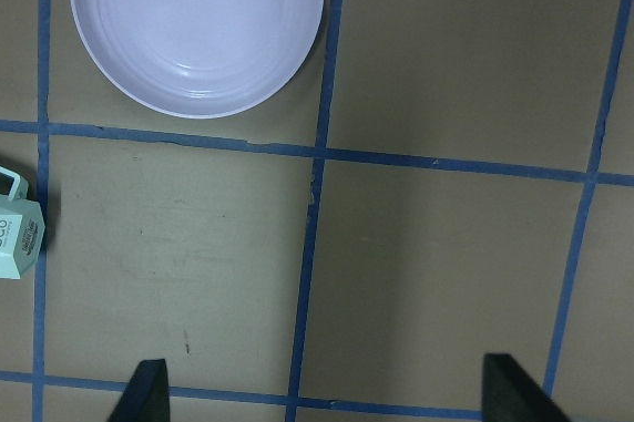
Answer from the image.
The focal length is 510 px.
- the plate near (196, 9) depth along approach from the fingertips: 11.3 in.
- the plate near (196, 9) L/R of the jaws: Left.
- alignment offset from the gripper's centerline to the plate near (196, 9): Left by 3.4 in / up by 6.7 in.
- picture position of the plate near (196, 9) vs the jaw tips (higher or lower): Higher.
